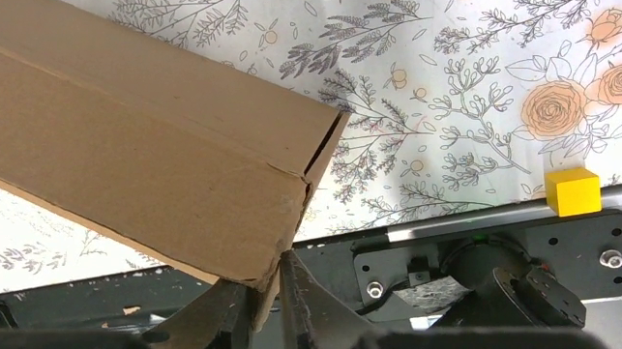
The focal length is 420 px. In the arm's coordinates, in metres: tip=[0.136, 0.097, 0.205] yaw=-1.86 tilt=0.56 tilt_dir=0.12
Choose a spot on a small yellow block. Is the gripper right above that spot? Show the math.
Small yellow block: pixel (572, 185)
Where the gripper would land: (267, 260)
Gap right in the picture ≈ 0.166 m
Gap up in the picture ≈ -0.016 m (as if seen from straight overhead; perspective puts the point's pixel above the landing spot)
Picture right, in the arm's axes = (cos(yaw), sin(yaw)) = (cos(-1.86), sin(-1.86)) = (-0.285, -0.958)
Picture up, in the arm's axes = (-sin(yaw), cos(yaw)) = (0.958, -0.285)
Move = gap right × picture right + gap up × picture up = 0.166 × (-0.285, -0.958) + (-0.016) × (0.958, -0.285) = (-0.063, -0.154) m
New position = tip + move = (0.136, 0.097) + (-0.063, -0.154) = (0.073, -0.057) m
Length of the move = √((-0.063)² + (-0.154)²) = 0.166 m
Lined up (within 0.02 m)? 0.166 ≥ 0.02, so no
